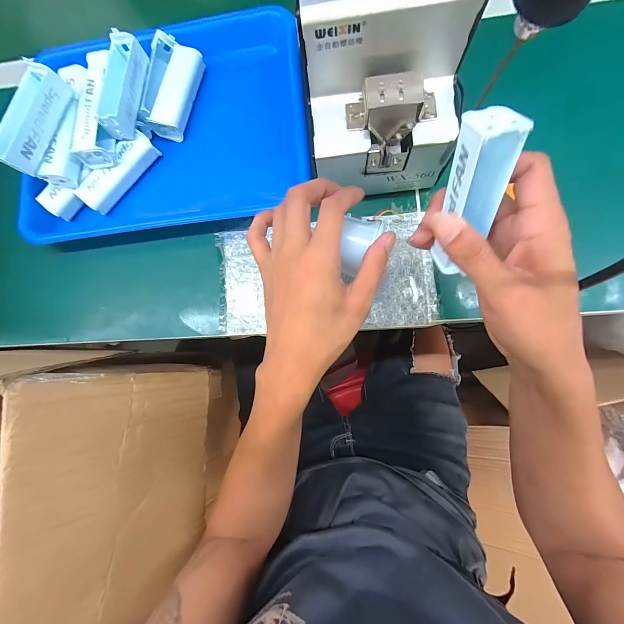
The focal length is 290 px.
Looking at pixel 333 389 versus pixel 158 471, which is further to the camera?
pixel 333 389

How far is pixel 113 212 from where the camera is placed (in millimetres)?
351

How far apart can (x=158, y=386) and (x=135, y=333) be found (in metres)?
0.070

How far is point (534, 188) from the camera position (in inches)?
7.01

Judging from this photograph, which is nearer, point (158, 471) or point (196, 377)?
point (158, 471)

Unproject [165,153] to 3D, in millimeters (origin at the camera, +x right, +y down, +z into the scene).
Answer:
(-176, -190, 350)

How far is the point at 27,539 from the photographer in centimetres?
21.9

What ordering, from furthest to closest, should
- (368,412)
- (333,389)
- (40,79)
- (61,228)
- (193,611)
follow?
(333,389) > (368,412) > (61,228) > (40,79) > (193,611)

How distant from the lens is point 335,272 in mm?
209

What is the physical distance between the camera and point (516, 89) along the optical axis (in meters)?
0.410

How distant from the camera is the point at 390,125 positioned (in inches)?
9.83

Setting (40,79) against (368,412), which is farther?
(368,412)

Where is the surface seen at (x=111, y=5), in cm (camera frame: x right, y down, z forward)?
(-59.6, -90.9, 87.0)

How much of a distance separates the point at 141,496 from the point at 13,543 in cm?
8.7

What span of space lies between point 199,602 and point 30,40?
3.960 ft

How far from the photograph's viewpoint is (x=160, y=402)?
0.307 meters

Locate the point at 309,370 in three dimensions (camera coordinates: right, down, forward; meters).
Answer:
(-0.002, 0.044, 0.219)

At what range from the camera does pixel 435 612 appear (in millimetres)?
233

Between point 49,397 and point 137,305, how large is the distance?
0.130 metres

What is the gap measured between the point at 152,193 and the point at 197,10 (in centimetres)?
113.3

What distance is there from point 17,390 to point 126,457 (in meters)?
0.104

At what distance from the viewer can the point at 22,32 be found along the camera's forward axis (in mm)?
716

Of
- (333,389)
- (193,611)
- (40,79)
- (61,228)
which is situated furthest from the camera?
(333,389)
